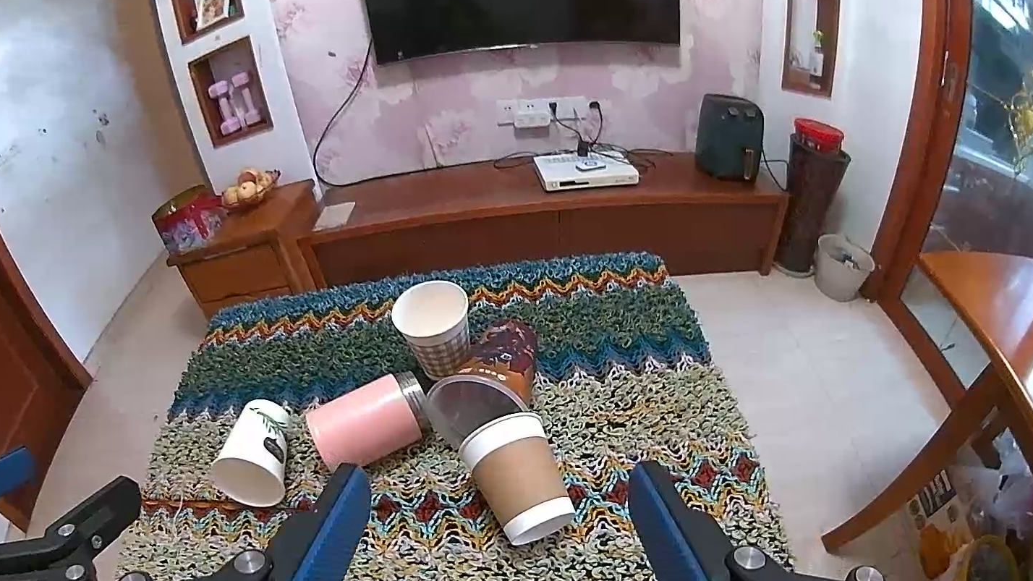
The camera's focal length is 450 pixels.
### What's the actual width across the pink cup seen at x=375, y=420?
Options: 11.3 centimetres | 6.1 centimetres
6.1 centimetres

### what is distance of the brown sleeved paper cup seen at x=508, y=456 to the camera
Options: 31.1 centimetres | 15.4 centimetres | 7.6 centimetres | 3.8 centimetres
31.1 centimetres

